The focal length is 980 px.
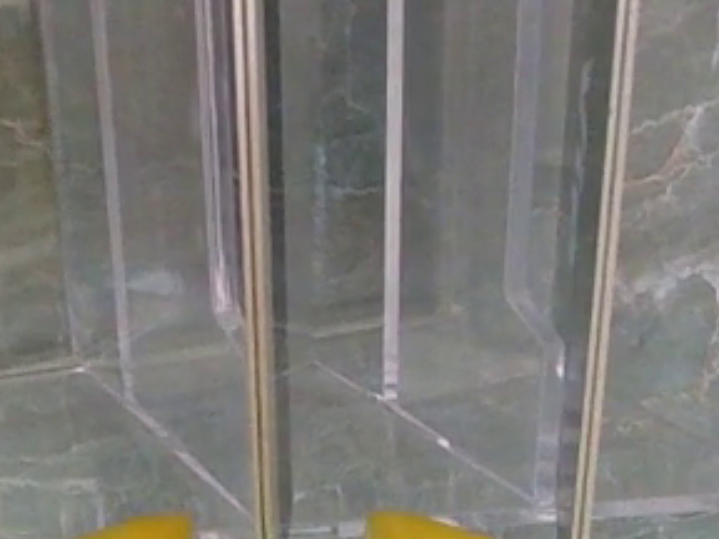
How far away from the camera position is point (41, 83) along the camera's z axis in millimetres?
136

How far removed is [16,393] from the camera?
154 millimetres

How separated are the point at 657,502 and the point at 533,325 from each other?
0.06m

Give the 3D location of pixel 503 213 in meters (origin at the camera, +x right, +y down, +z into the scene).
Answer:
(0.024, -0.010, 0.170)

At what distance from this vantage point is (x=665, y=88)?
17.2 cm

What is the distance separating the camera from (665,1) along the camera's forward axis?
0.17 metres

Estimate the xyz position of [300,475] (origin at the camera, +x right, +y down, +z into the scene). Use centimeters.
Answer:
(-1.1, 3.7, 17.8)

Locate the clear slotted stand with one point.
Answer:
(68, 98)

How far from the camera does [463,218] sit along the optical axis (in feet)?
0.55

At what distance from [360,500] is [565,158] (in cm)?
7.2

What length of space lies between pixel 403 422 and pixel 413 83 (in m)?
0.06

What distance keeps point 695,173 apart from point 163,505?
0.366 feet

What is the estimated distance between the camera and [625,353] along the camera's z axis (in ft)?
0.63

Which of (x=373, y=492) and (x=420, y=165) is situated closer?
(x=420, y=165)

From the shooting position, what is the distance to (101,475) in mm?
165

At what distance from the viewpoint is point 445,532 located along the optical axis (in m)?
0.09

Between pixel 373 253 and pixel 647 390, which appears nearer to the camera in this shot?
pixel 373 253

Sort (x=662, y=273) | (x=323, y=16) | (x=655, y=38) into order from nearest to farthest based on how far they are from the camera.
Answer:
(x=323, y=16) < (x=655, y=38) < (x=662, y=273)
